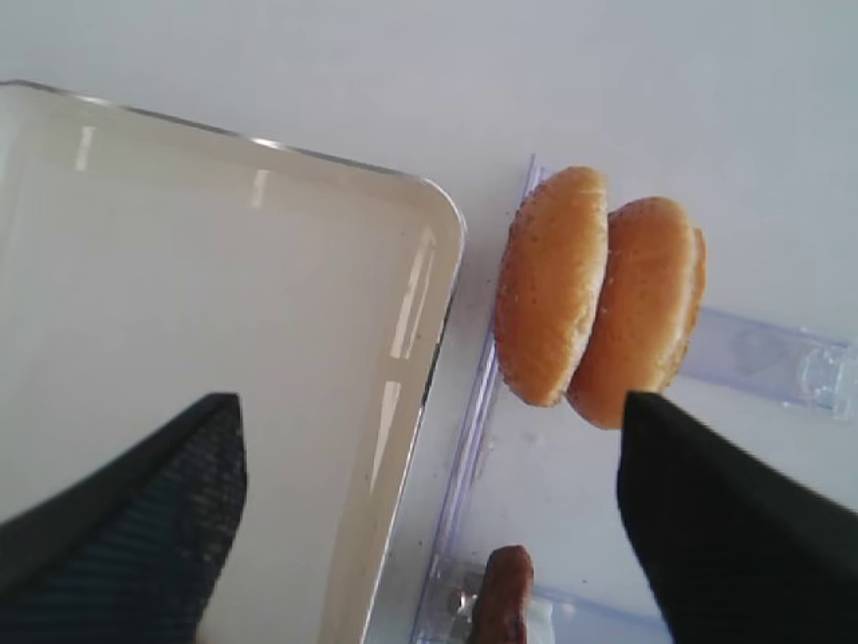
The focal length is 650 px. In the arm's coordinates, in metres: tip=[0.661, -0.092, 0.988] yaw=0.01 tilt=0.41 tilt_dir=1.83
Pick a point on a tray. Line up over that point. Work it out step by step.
Tray: at (185, 260)
Where the gripper would land: (470, 360)
Offset right in the picture ≈ -0.144 m
Offset up in the picture ≈ 0.048 m
Picture right, in the arm's axes = (cos(yaw), sin(yaw)) = (cos(0.01), sin(0.01)) = (1.000, 0.010)
Picture up, in the arm's axes = (-sin(yaw), cos(yaw)) = (-0.010, 1.000)
Move = offset right × picture right + offset up × picture up = -0.144 × (1.000, 0.010) + 0.048 × (-0.010, 1.000) = (-0.144, 0.047) m
Target = tip + move = (0.661, -0.092) + (-0.144, 0.047) = (0.517, -0.045) m
Length of the move = √((-0.144)² + 0.047²) = 0.151 m
Already lined up (within 0.02 m)? 0.151 ≥ 0.02, so no
